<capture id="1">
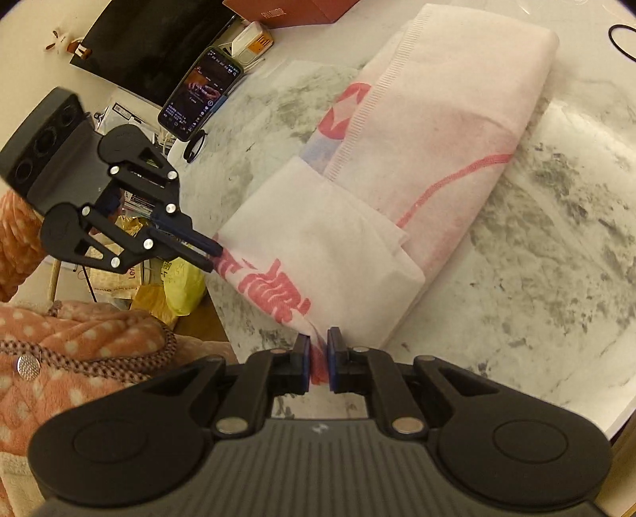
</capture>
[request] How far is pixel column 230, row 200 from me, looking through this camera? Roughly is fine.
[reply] Approximately 11 inches.
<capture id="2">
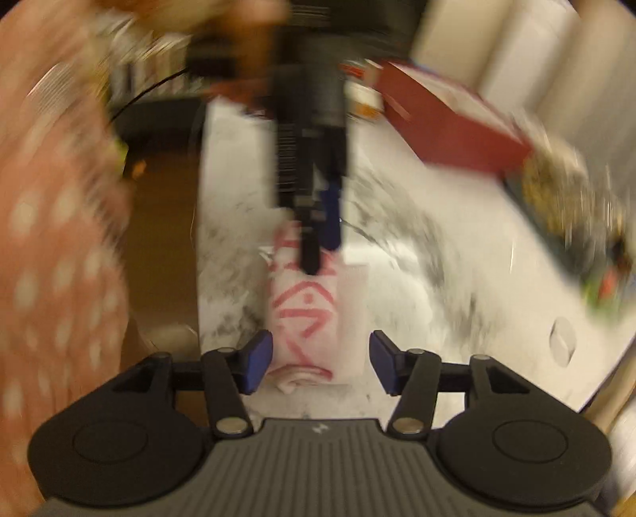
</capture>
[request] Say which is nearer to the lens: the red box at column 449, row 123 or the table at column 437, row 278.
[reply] The table.
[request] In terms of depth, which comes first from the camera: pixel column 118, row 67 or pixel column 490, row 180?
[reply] Pixel column 490, row 180.
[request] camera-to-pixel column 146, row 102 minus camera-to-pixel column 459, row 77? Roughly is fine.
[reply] Approximately -25 inches.
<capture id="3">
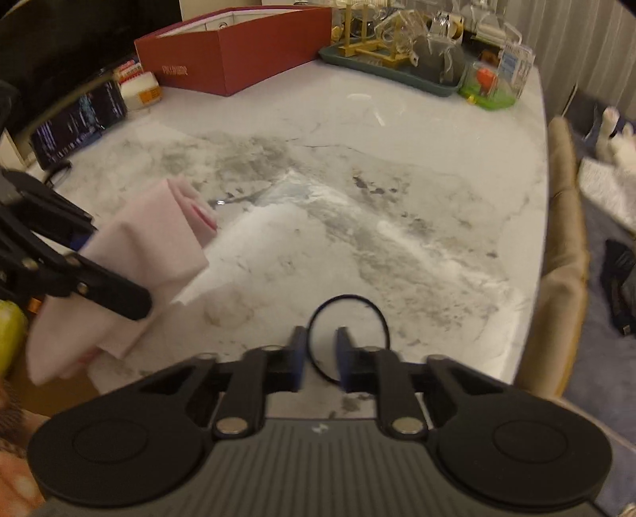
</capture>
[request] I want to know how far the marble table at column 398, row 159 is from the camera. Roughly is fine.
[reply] Approximately 10 inches.
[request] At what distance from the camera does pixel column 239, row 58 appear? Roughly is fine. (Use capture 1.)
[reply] Approximately 13 inches.
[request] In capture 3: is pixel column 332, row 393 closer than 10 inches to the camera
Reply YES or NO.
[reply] YES.
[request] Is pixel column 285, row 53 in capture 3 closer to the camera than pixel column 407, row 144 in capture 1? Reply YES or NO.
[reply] NO.
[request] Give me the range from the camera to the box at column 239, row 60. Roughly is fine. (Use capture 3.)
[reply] Approximately 12 inches.
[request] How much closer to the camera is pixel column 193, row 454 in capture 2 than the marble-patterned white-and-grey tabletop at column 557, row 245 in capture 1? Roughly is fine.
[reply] 2 inches.
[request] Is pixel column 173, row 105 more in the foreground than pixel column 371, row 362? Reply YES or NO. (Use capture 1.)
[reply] NO.
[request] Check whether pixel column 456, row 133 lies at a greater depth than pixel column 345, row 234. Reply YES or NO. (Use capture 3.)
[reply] YES.
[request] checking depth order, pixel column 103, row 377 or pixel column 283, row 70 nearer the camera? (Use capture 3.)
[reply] Pixel column 103, row 377.
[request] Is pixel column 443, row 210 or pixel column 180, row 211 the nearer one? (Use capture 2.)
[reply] Pixel column 443, row 210.
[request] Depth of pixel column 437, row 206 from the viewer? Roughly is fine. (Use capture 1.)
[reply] Approximately 5 inches.
